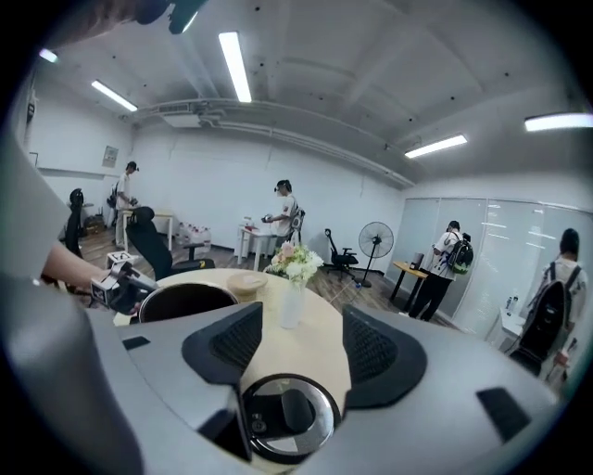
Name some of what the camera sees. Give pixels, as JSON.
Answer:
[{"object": "lid", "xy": [288, 417]}]

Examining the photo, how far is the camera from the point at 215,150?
2776 mm

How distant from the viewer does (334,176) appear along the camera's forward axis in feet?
10.975

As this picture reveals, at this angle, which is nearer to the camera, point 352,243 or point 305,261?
point 305,261

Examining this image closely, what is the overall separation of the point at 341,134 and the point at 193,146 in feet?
12.444

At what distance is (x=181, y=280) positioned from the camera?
1.991 ft

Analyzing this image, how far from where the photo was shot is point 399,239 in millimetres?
3484

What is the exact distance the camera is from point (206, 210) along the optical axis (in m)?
2.949

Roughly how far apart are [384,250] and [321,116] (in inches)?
117.46

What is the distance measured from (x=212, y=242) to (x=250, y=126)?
274.3 centimetres

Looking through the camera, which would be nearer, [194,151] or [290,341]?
[290,341]

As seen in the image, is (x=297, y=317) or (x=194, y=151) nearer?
(x=297, y=317)

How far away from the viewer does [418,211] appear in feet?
9.759

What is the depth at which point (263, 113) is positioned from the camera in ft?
8.805

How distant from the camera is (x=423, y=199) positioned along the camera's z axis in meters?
2.824

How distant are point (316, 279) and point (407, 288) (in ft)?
7.695

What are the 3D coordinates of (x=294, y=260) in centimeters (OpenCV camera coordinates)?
(-1.7, 8.1, 46.7)

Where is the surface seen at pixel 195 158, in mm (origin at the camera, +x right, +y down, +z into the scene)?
(-2584, -1940, 2710)
